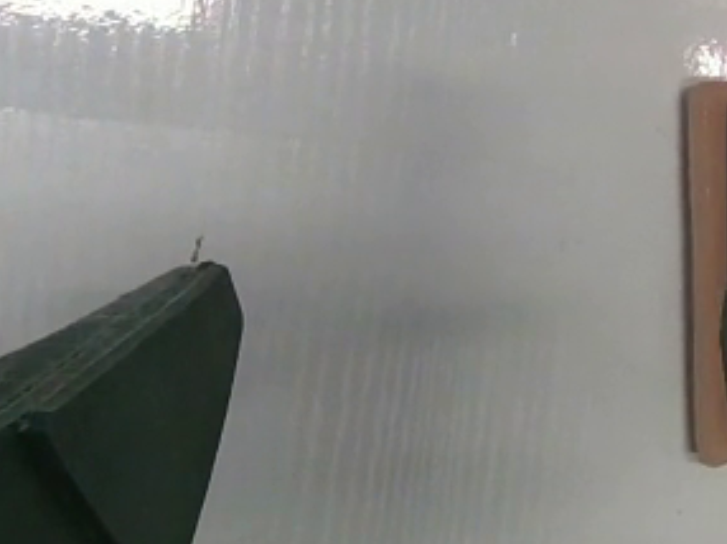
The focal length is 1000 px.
[INFO] the point at <255, 466> observed depth (inches): 9.1
[INFO] farther item, the point at <285, 11> vs the point at <184, 463>: point at <285, 11>
[INFO] distance camera to the point at <484, 532> (inches): 9.9
[INFO] spatial distance the point at <364, 245> to the point at <184, 463> (inches): 4.2
[INFO] straight-line distance the point at <255, 466> to the point at <321, 31> (inches): 3.9
